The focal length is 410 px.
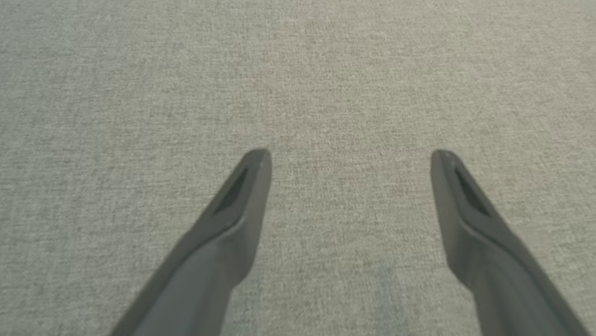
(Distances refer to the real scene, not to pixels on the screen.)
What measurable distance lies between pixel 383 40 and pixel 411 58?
2.0 centimetres

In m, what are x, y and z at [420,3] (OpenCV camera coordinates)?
(0.076, -0.102, 0.239)

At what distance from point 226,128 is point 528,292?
13.3 cm

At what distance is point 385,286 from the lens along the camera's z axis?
137mm

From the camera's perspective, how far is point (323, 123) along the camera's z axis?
0.177 m

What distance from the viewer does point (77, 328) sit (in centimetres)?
12.8

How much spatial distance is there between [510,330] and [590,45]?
0.231 meters

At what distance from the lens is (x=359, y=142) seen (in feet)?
0.563

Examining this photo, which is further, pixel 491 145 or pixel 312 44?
pixel 312 44

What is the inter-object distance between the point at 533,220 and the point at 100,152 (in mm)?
172

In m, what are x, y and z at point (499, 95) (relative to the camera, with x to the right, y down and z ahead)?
(0.101, -0.036, 0.191)

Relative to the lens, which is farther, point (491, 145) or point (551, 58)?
point (551, 58)

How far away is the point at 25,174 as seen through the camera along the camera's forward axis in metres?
0.158

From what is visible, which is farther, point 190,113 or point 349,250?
point 190,113

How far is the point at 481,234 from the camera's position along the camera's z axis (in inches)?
3.13

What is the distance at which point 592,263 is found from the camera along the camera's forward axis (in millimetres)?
142

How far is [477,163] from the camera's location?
0.167 meters

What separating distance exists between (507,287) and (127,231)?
12.2 cm

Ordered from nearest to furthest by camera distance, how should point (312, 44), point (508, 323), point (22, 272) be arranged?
point (508, 323), point (22, 272), point (312, 44)

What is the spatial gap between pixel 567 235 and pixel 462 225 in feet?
0.320

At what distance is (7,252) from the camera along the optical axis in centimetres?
14.1

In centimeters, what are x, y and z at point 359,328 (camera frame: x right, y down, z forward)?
(2.0, 5.1, 13.0)

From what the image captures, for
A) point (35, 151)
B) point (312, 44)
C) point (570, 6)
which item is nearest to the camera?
point (35, 151)
